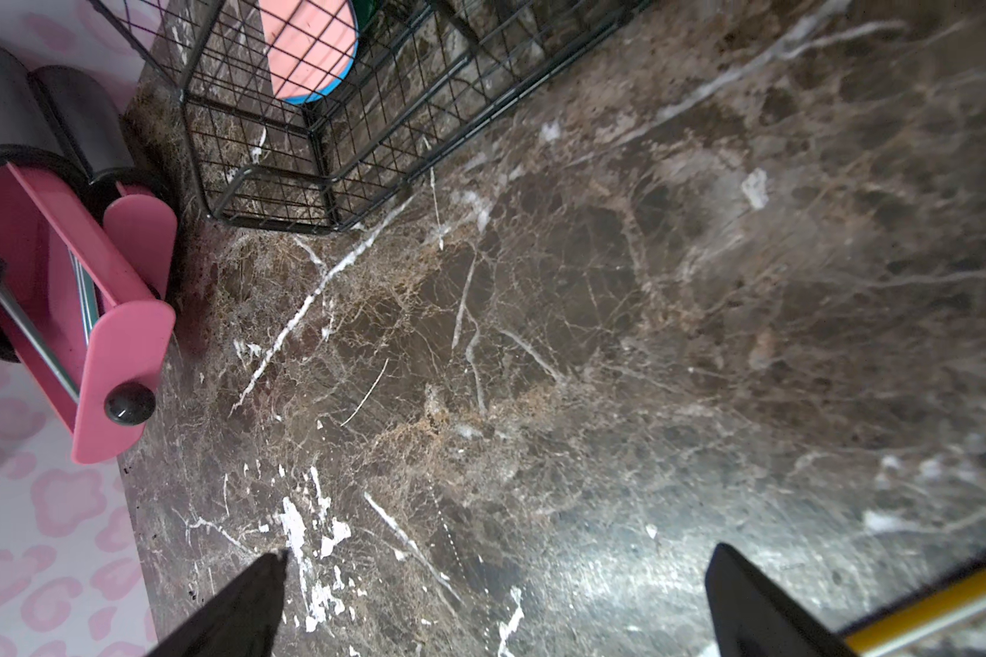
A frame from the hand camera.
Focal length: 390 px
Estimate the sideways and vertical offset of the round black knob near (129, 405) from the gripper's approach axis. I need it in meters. 0.273 meters to the left; 0.083 meters down
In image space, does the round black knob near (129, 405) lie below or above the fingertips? above
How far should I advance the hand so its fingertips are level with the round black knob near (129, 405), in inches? 7.6 inches
